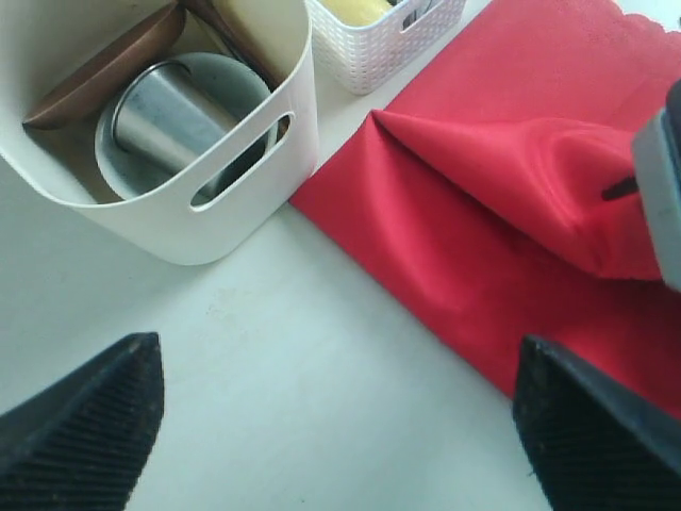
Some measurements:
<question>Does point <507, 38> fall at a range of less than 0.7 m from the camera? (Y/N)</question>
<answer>Y</answer>
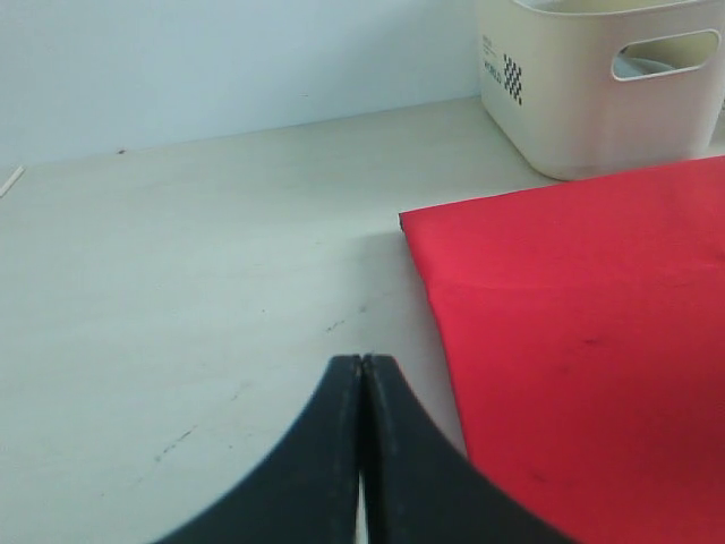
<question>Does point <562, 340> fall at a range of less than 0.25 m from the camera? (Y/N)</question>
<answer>N</answer>
